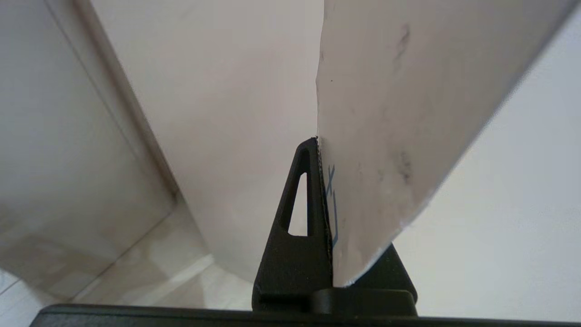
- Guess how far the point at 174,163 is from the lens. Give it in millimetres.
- 548 mm.
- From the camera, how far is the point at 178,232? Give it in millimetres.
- 1032 mm.
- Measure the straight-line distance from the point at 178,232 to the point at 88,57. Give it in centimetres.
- 61.4 cm.
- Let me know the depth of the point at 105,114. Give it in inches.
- 29.3 in.
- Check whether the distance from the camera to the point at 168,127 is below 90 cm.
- Yes.
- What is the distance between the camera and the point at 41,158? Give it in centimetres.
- 66.4 cm.
